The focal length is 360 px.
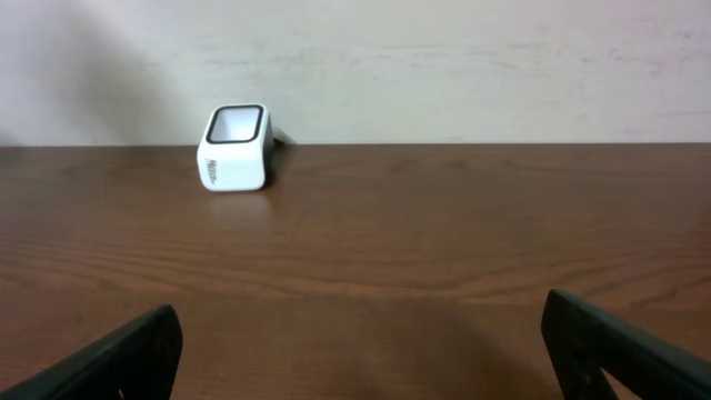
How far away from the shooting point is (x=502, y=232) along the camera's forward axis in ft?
1.285

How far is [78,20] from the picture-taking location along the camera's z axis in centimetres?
55.5

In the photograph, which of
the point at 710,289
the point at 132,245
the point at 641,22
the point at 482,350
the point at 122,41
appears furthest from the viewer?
the point at 122,41

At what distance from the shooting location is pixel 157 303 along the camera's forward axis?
32.4 cm

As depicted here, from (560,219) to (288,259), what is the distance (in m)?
0.307

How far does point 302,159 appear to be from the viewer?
57.4 cm

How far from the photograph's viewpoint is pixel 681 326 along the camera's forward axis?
282 millimetres

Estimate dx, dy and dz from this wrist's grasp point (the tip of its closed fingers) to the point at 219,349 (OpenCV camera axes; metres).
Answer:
(-0.104, 0.084, 0.187)

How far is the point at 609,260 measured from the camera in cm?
34.8

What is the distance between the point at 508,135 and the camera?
0.577 meters

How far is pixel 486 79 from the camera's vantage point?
21.10 inches

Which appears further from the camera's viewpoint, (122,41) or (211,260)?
(122,41)

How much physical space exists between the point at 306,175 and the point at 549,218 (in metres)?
0.321

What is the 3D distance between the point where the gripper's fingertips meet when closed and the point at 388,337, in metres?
0.206

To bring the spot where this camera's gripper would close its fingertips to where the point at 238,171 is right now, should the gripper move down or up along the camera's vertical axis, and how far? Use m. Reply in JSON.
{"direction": "up", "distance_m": 0.070}

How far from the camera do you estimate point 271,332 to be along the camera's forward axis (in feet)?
0.961

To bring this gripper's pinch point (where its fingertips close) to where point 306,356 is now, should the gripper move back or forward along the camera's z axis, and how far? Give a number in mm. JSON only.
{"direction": "forward", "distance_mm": 179}

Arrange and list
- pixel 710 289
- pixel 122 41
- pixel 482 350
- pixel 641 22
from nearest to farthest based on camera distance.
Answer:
pixel 482 350
pixel 710 289
pixel 641 22
pixel 122 41

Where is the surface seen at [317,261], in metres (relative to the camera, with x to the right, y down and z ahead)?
(-0.036, 0.064, 0.365)

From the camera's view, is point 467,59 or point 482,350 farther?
point 467,59

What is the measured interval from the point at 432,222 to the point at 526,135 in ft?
0.912

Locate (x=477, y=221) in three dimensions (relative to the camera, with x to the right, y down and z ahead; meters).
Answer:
(0.143, 0.026, 0.412)

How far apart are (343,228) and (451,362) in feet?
0.622

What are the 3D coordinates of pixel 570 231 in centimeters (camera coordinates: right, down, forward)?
(23.7, 3.6, 38.9)

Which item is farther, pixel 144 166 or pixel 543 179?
pixel 144 166

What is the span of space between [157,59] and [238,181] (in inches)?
10.75

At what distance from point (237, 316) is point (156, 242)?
0.532 feet
